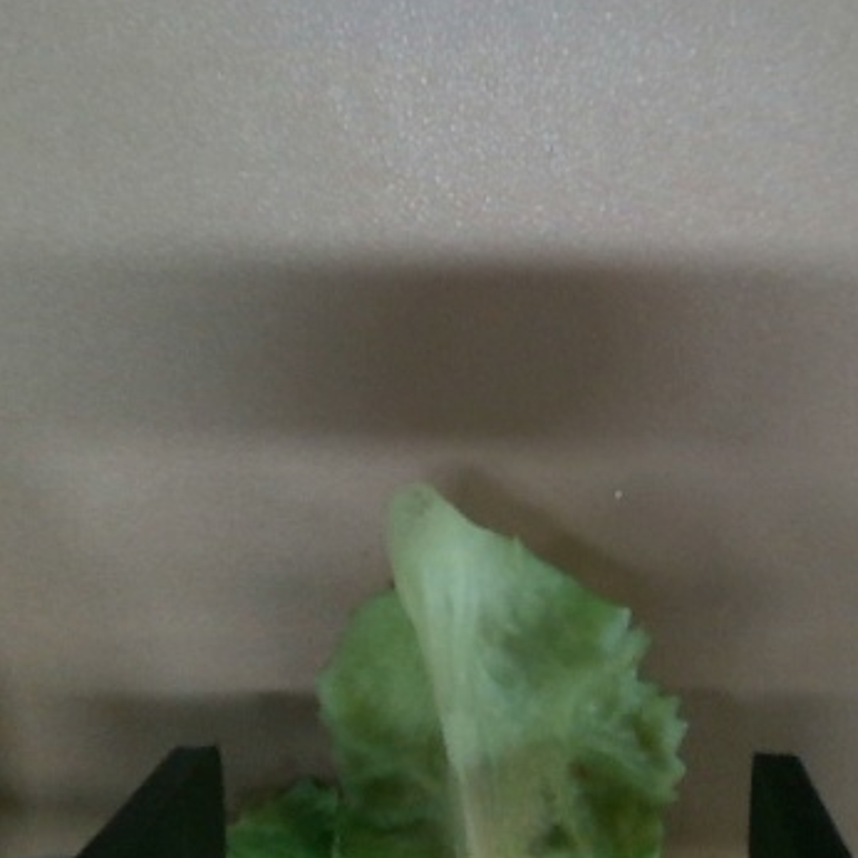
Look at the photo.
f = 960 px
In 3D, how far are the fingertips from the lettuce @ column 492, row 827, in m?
0.009 m
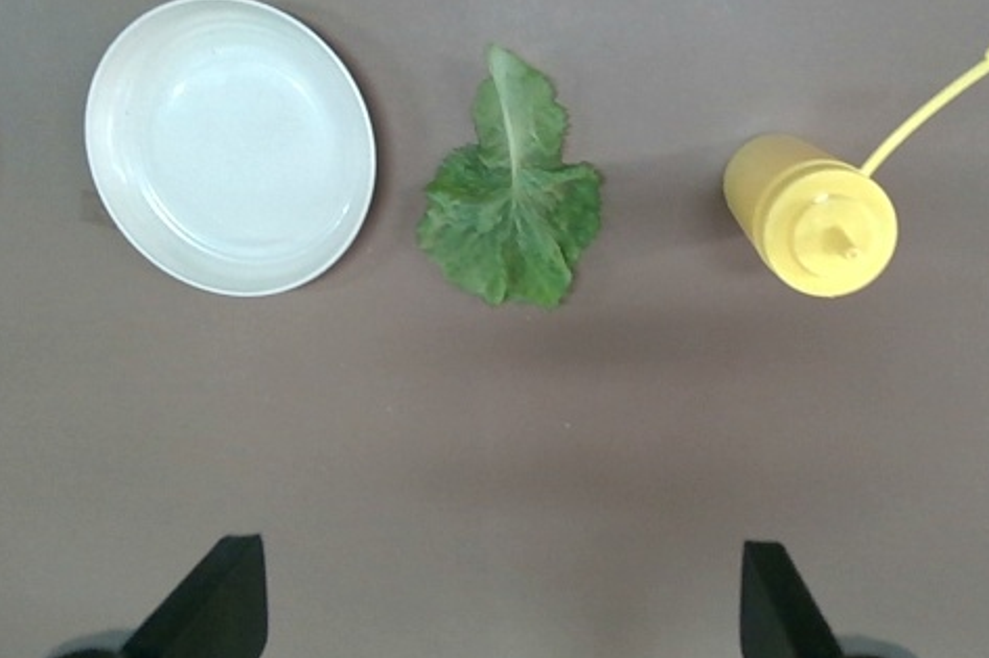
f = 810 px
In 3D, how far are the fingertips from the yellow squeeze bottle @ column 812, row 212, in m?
0.253 m
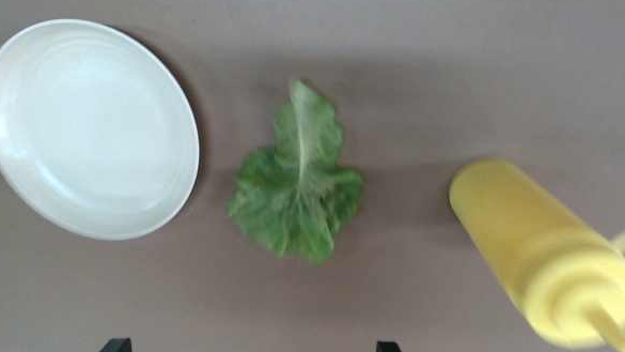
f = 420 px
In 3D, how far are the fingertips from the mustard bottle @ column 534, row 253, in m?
0.175 m
